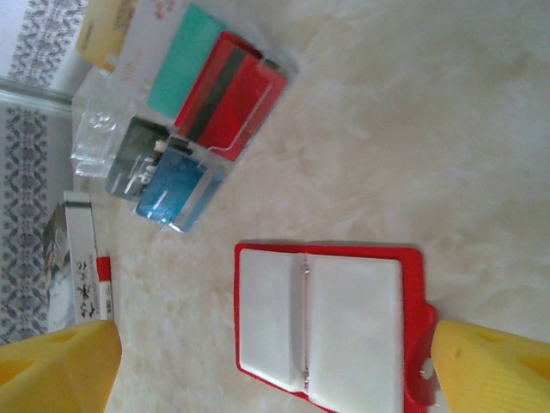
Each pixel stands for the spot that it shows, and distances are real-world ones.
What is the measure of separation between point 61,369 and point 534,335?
0.586 ft

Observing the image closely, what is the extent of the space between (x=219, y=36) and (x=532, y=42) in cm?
18.3

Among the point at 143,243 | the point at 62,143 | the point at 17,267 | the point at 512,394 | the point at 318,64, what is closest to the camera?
the point at 512,394

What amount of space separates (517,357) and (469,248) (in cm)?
10.9

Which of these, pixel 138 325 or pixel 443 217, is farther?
pixel 138 325

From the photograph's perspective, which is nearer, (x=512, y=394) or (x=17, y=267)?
(x=512, y=394)

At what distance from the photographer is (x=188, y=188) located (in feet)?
1.03

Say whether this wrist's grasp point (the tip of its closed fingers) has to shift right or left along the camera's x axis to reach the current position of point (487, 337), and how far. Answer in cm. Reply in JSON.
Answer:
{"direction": "right", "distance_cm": 5.0}

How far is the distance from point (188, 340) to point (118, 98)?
0.791 feet

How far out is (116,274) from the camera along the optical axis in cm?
49.1

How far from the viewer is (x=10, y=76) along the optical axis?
66.0 centimetres

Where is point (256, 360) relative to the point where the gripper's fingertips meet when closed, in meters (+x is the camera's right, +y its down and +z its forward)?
(-0.015, 0.080, 0.166)

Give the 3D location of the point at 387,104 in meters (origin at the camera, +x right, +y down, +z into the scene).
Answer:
(0.067, -0.063, 0.202)

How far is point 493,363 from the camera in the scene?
0.07 m

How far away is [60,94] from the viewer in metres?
0.73

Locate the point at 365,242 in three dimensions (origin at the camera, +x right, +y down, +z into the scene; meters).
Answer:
(0.056, 0.020, 0.209)

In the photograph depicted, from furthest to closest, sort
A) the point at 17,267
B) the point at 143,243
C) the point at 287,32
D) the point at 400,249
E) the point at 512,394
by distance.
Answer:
the point at 17,267
the point at 143,243
the point at 287,32
the point at 400,249
the point at 512,394

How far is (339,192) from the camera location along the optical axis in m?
0.22

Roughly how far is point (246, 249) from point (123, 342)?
1.001ft

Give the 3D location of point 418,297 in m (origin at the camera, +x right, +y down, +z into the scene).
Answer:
(0.078, 0.047, 0.182)

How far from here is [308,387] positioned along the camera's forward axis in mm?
224

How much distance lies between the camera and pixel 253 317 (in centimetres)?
26.5

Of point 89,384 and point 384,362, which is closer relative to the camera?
point 89,384

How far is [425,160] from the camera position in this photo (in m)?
0.18

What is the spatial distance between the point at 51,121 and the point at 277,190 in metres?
0.70

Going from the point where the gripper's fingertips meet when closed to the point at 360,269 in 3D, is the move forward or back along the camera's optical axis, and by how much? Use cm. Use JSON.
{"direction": "forward", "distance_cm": 11.4}

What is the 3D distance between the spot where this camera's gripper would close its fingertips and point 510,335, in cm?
5.7
